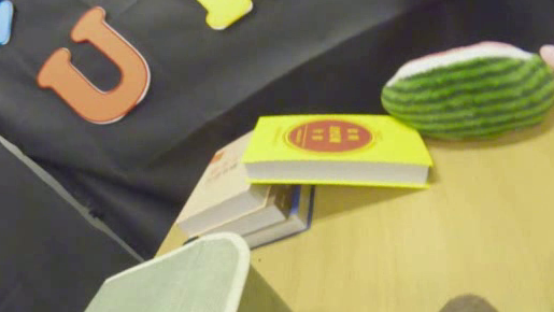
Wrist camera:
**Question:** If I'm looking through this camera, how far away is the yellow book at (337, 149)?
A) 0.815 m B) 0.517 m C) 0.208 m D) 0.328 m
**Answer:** B) 0.517 m

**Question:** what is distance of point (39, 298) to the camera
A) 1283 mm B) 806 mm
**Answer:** B) 806 mm

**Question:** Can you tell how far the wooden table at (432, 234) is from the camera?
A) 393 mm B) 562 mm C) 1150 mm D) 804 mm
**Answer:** A) 393 mm

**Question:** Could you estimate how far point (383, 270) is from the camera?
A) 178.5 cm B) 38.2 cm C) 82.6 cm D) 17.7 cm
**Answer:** B) 38.2 cm

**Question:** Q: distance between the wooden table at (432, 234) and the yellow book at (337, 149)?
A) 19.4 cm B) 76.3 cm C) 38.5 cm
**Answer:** A) 19.4 cm

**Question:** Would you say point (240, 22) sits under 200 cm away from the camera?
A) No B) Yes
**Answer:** B) Yes

